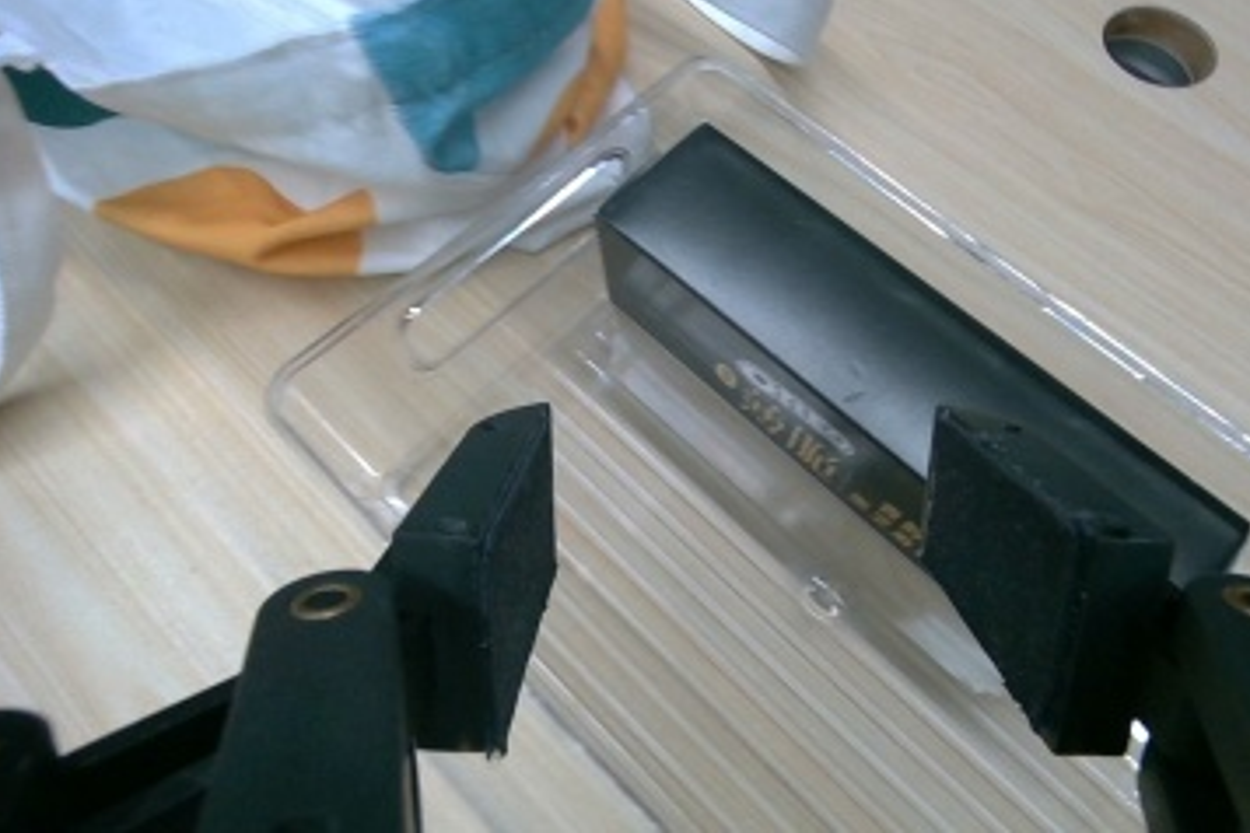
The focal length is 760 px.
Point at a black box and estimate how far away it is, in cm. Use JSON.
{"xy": [831, 348], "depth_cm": 20.4}
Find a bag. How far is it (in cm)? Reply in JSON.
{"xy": [292, 131], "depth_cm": 20.5}
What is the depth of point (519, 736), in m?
0.218
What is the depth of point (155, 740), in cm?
6.1
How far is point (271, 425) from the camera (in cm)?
25.4
